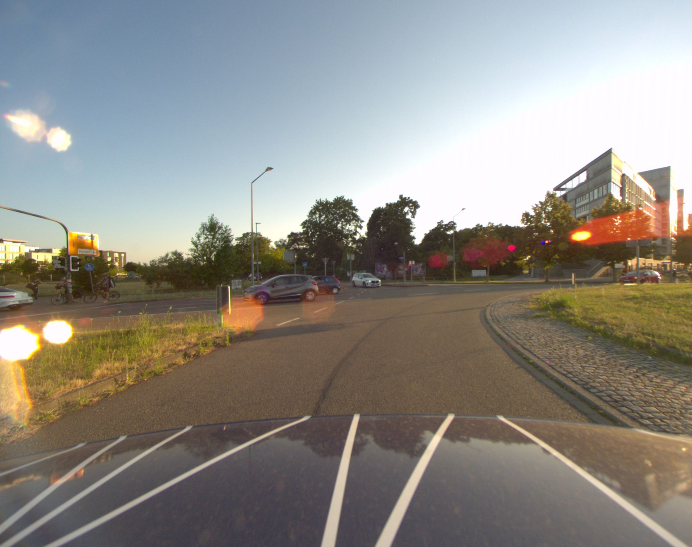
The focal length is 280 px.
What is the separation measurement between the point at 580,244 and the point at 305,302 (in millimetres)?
38567

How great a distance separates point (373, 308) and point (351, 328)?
4.31 meters

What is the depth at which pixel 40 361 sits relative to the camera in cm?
520

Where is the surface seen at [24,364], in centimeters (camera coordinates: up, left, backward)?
(-151, 536, -490)

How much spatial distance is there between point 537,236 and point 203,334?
45307mm

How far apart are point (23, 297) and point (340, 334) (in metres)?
19.7

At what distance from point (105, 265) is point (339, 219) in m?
48.3

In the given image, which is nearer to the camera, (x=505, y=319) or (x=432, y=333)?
(x=432, y=333)

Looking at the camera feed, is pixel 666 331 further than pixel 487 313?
No

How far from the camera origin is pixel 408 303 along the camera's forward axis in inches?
558

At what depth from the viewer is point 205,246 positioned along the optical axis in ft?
94.1

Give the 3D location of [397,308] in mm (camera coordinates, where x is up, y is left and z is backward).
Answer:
(-1562, -2308, -12196)

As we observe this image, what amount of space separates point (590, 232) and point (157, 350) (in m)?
52.1

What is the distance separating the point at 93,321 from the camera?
11.4 meters

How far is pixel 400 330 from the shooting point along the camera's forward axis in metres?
7.75

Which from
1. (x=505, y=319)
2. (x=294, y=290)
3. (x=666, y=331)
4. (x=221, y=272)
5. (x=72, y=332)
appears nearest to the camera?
(x=666, y=331)

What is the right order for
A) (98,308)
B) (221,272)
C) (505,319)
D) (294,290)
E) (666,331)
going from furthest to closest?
(221,272) > (98,308) > (294,290) > (505,319) > (666,331)

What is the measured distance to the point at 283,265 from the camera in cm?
7638

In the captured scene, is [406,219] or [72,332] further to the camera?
[406,219]

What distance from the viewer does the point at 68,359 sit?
5.22 metres

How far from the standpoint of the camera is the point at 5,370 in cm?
471

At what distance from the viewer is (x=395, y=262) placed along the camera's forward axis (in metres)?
51.4

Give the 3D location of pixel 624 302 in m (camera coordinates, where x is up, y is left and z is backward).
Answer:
(-1.10, -10.56, -10.12)
